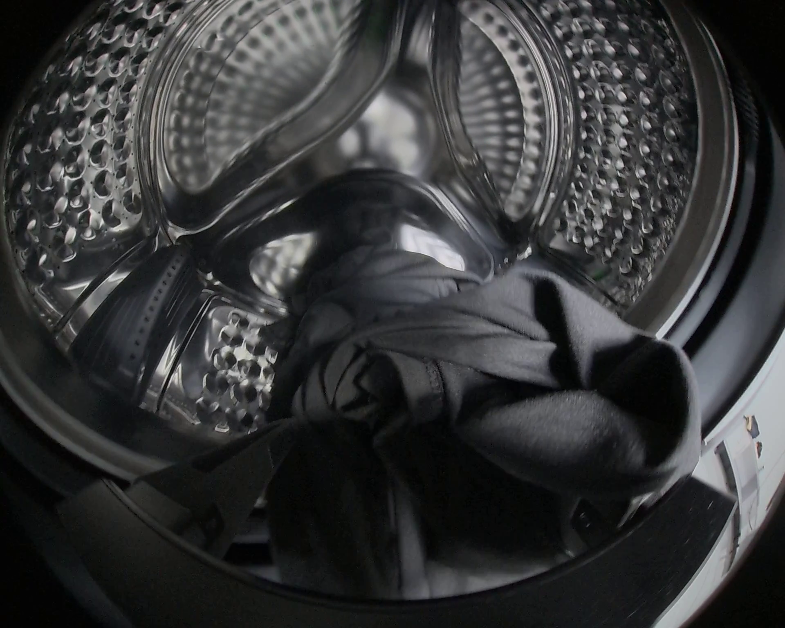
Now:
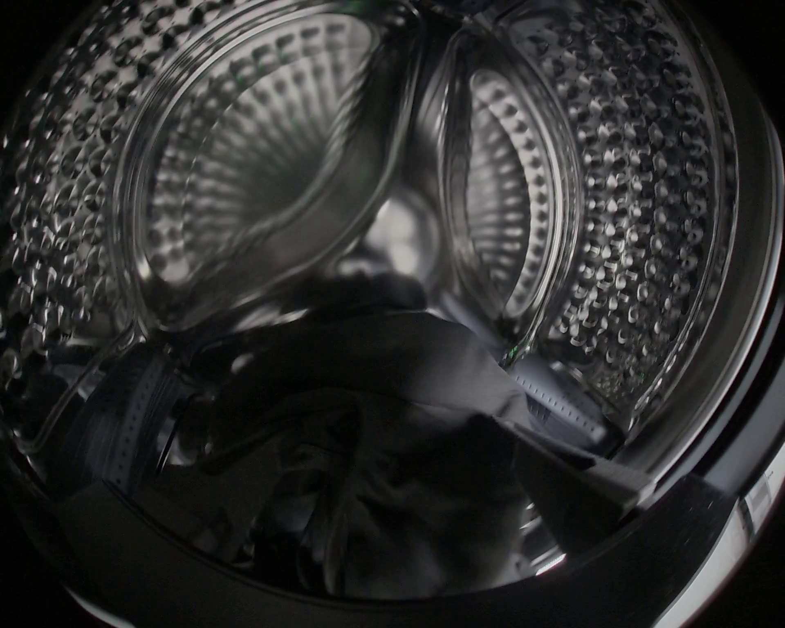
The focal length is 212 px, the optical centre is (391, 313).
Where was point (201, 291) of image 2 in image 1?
[217, 195]
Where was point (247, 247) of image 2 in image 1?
[258, 146]
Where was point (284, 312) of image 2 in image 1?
[292, 199]
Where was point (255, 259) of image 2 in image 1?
[265, 155]
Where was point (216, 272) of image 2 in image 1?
[231, 173]
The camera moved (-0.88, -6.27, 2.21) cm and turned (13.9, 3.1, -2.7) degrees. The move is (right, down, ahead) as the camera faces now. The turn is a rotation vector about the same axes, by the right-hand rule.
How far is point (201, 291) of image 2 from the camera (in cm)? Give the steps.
In image 1: (217, 195)
Lens distortion: too large to triangulate
Estimated depth ~ 13.9 cm
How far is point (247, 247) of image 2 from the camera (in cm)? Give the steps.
In image 1: (258, 146)
Lens distortion: too large to triangulate
Estimated depth ~ 13.3 cm
